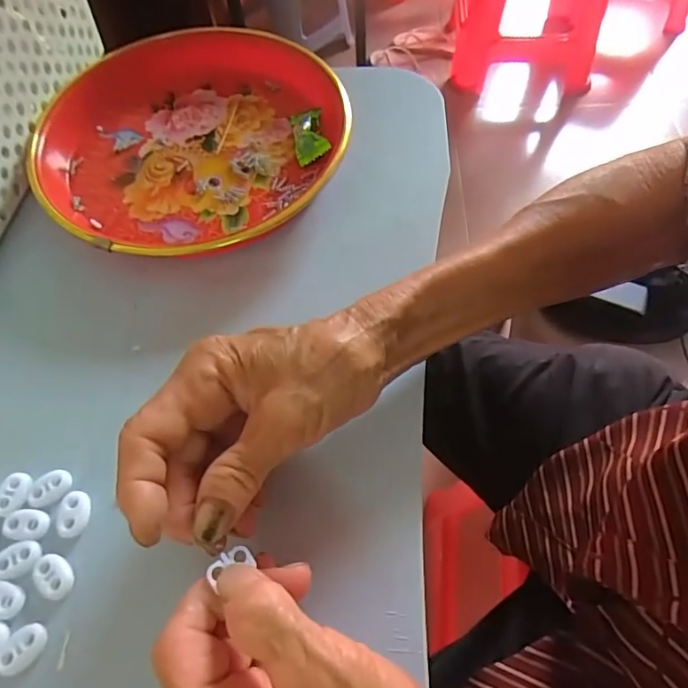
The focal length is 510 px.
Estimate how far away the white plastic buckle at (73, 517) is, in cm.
25.5
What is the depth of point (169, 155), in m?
0.348
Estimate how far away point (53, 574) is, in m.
0.240
